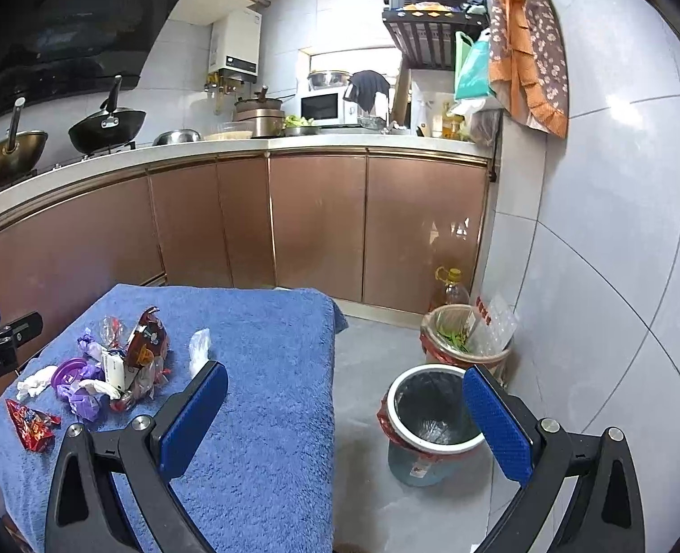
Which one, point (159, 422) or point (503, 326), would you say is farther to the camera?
point (503, 326)

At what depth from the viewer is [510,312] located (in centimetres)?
65.5

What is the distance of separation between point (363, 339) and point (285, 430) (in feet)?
2.974

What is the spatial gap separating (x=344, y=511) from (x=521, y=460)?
686mm

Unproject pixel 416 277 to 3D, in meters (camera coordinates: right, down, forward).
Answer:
(0.307, 0.004, 1.093)

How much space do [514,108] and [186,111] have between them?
1.524m

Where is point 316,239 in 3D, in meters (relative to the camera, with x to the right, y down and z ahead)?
(-0.100, -0.158, 1.191)

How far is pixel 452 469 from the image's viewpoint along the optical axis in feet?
1.723

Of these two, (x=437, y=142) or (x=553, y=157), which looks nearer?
(x=553, y=157)

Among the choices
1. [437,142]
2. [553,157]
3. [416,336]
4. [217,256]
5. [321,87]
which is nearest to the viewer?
[553,157]

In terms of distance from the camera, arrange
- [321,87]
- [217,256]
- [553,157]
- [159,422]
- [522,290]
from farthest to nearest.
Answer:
[321,87], [217,256], [522,290], [553,157], [159,422]

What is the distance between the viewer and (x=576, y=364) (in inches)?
13.65

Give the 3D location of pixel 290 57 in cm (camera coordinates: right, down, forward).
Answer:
(-32.6, -143.2, 136.7)

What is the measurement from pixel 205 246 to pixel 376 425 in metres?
0.824

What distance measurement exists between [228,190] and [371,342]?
83.4 centimetres

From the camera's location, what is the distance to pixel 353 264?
117.4 cm

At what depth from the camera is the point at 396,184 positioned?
0.975 m

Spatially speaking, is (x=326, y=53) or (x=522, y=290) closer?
(x=522, y=290)

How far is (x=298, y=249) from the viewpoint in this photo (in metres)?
1.248

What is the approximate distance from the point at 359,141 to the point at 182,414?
1.050 meters

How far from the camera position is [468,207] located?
35.85 inches

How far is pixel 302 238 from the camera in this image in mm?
1216

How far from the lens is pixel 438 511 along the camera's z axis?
47.5cm
